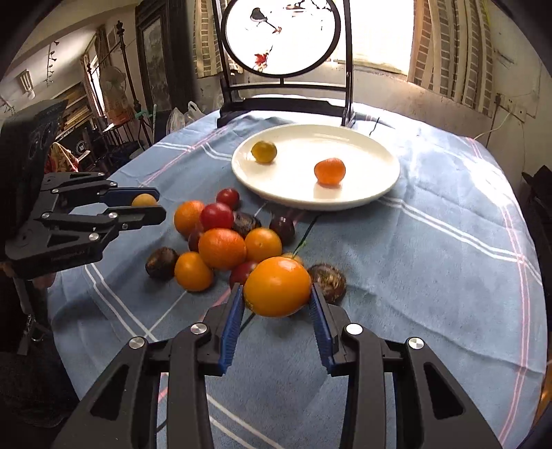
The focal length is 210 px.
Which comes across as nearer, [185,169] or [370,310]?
[370,310]

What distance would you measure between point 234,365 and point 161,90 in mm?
1942

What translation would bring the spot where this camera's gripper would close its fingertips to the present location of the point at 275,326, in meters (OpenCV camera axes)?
(-0.003, 0.041, 0.040)

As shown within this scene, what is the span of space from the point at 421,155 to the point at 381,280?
336mm

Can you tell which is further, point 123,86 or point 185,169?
point 123,86

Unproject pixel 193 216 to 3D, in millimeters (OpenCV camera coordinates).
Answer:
(-94, -22, 225)

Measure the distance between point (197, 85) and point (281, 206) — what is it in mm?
1675

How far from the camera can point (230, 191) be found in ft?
0.875

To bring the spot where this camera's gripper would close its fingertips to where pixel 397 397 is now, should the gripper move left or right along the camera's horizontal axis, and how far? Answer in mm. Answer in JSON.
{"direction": "right", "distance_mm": 42}

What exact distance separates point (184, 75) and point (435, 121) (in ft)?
5.502

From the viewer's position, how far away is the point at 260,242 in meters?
0.194

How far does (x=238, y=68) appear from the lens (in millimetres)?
1006

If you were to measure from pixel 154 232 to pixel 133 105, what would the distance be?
2351 millimetres

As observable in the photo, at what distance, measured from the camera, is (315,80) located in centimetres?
95.2

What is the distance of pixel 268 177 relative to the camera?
30.8cm

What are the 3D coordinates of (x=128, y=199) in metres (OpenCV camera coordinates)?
(-0.139, -0.033, 0.160)

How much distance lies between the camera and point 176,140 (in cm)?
47.8

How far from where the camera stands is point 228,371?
14.3cm

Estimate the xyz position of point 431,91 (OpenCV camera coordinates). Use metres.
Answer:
(0.653, -0.609, 0.558)

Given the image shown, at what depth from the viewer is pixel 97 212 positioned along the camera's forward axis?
0.299 meters

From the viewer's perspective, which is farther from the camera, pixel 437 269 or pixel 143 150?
pixel 143 150

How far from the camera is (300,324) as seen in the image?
0.554 feet

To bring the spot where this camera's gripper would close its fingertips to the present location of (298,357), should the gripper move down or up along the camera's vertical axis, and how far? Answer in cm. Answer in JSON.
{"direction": "down", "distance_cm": 6.1}

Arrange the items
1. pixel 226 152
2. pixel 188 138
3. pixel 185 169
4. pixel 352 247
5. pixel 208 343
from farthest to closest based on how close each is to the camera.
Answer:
pixel 188 138, pixel 226 152, pixel 185 169, pixel 352 247, pixel 208 343

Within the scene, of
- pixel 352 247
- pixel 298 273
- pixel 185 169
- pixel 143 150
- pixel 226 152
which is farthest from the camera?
pixel 143 150

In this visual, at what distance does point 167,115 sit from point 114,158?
1.756 meters

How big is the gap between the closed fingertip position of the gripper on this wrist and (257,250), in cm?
6.9
